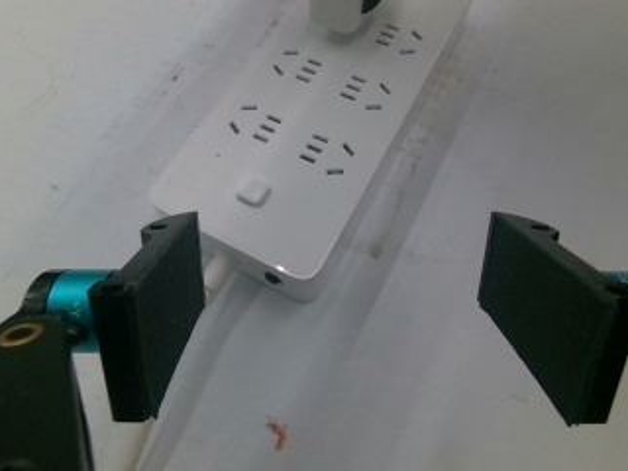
Operator: If you measured from the camera, how much farther would pixel (570, 65) be than pixel (515, 364)?
[A] 80 millimetres [B] 135 millimetres
Robot: A
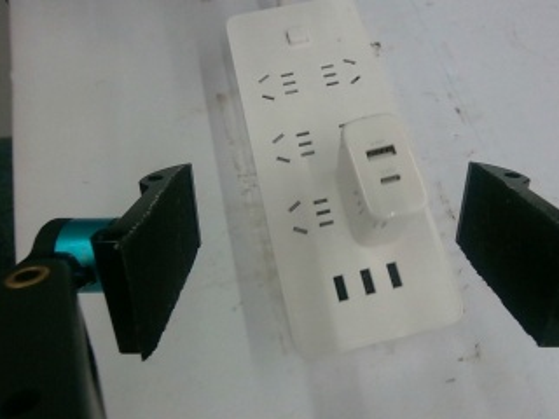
Operator: If you measured from the camera, how much farther would the charger at (381, 178) be than pixel (2, 297)?
[A] 121 millimetres [B] 86 millimetres [C] 61 millimetres
Robot: B
